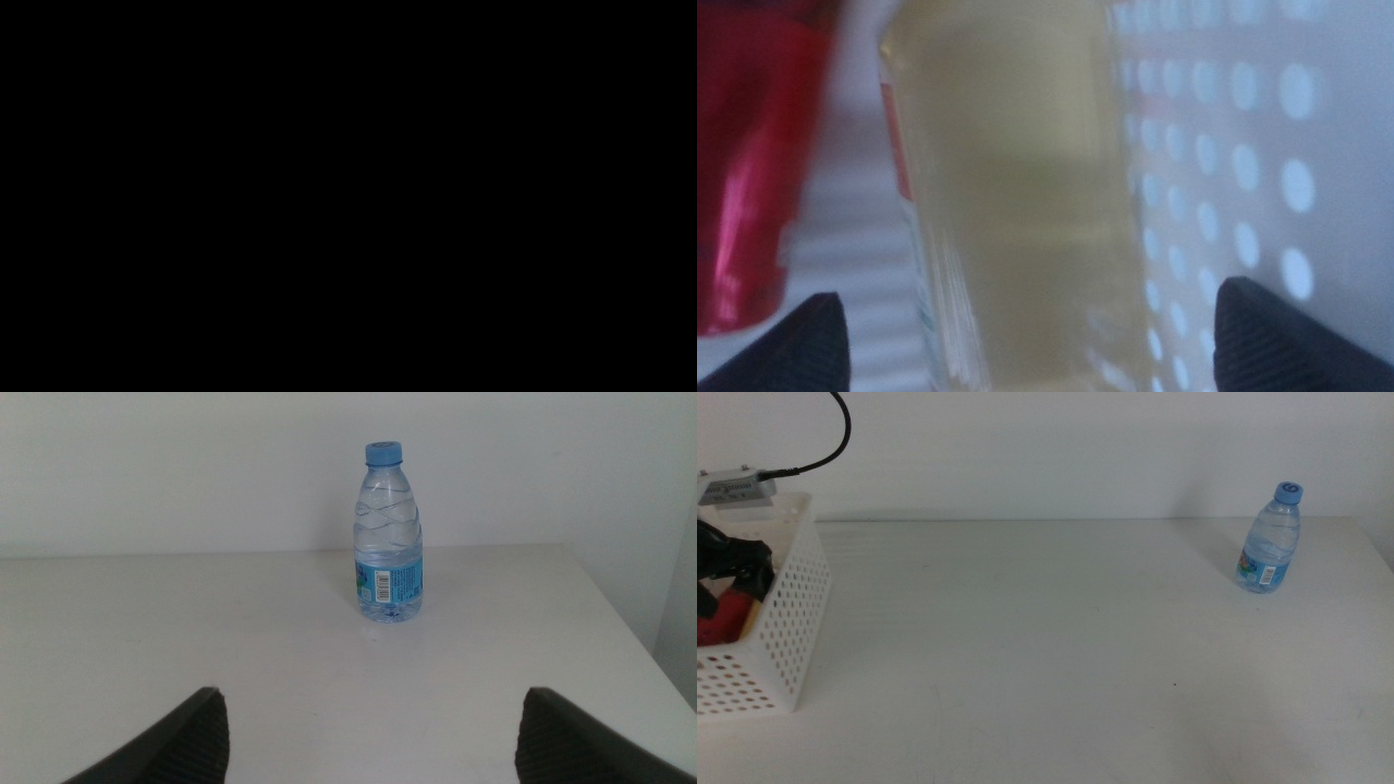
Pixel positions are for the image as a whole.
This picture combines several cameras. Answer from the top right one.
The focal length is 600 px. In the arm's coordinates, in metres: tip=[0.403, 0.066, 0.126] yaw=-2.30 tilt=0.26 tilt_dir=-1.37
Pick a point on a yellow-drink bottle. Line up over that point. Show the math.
Yellow-drink bottle: pixel (1016, 164)
Spot straight below the gripper: (992, 239)
Offset right in the image ≈ 0.009 m
Offset up in the image ≈ 0.023 m
Image right, in the arm's axes = (cos(yaw), sin(yaw)) = (cos(-2.30), sin(-2.30)) = (-0.666, -0.746)
Image up, in the arm's axes = (-sin(yaw), cos(yaw)) = (0.746, -0.666)
Move = offset right × image right + offset up × image up = 0.009 × (-0.666, -0.746) + 0.023 × (0.746, -0.666) = (0.011, -0.022) m
Target = tip + move = (0.403, 0.066) + (0.011, -0.022) = (0.414, 0.044) m
Distance to move = √(0.011² + (-0.022)²) = 0.025 m
Already lined up (within 0.02 m)? 0.025 ≥ 0.02, so no
